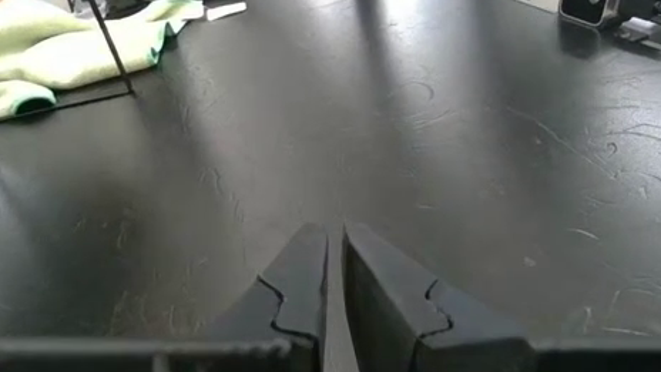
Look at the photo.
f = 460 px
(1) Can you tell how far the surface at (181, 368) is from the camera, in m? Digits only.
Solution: 0.035
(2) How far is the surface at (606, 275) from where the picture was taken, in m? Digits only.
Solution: 0.210
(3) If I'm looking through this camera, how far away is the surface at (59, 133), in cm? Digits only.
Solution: 42.1
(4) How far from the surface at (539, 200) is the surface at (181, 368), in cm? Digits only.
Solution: 24.9
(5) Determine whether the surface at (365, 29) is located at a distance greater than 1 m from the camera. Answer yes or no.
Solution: no
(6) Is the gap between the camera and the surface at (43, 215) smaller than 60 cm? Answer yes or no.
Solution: yes
